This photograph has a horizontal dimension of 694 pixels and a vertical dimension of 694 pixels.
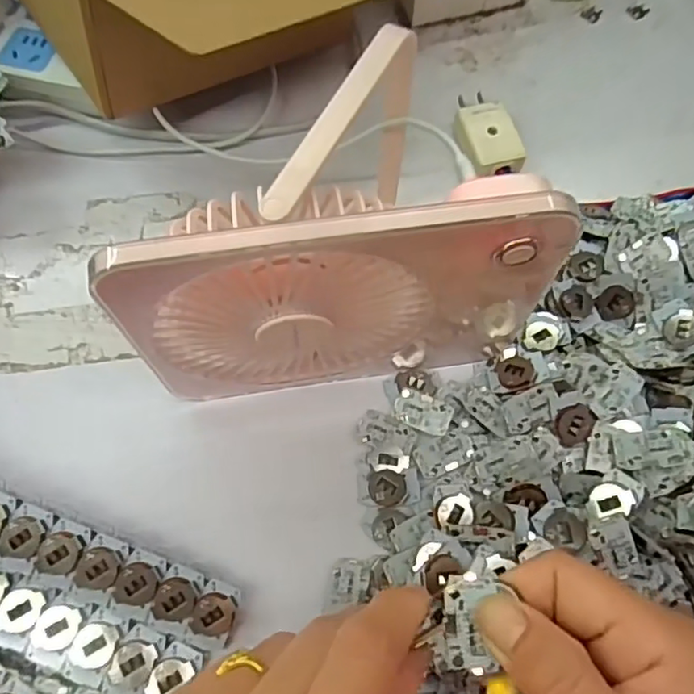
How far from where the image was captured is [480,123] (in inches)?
14.40

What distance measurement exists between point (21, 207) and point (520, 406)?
31.8cm

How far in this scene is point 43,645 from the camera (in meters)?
0.252

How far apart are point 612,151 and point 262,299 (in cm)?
26.7

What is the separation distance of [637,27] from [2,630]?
0.532 meters

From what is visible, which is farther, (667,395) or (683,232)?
(683,232)

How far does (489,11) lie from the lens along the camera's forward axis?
431 mm

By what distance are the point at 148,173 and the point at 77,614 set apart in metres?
0.250

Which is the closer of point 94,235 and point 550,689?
point 550,689

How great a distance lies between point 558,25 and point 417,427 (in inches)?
12.69

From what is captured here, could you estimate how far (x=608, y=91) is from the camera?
1.315 ft

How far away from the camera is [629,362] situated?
0.987 feet

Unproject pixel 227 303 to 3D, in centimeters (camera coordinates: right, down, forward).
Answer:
(-5.0, -1.9, 25.0)

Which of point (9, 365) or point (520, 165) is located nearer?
point (9, 365)

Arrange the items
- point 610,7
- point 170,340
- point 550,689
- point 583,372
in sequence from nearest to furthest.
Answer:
point 550,689
point 170,340
point 583,372
point 610,7

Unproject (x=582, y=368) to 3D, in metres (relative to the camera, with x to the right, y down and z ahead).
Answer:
(0.118, 0.011, 0.297)

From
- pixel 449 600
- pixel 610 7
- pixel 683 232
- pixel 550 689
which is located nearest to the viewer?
pixel 550 689

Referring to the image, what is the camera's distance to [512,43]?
419mm

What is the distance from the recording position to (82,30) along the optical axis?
11.73 inches

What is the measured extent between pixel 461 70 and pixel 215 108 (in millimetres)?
171

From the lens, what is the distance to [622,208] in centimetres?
34.7

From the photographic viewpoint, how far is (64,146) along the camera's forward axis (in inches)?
14.90

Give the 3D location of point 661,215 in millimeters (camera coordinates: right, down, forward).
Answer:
(186, -78, 350)
